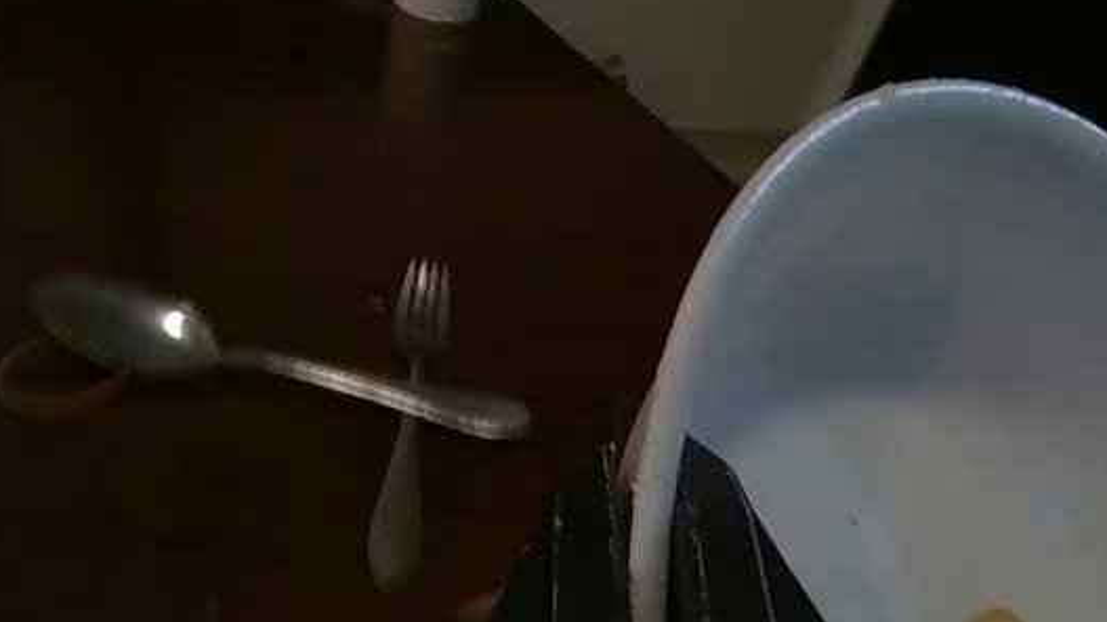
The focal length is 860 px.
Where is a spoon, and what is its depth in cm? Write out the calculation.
Location: (122, 326)
Opposite edges: (34, 305), (521, 435)
Apparent span = sqrt((521 - 34)^2 + (435 - 305)^2) = 504 px
Real span: about 18.3 cm
Depth = focal length * real span / apparent span = 860 * 18.3 / 504 = 31.2 cm
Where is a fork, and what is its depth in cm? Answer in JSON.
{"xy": [421, 324], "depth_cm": 36.2}
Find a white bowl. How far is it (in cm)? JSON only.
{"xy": [948, 347], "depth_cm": 14.8}
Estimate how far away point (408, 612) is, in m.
0.26
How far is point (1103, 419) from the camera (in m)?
0.15
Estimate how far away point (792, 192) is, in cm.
10.6
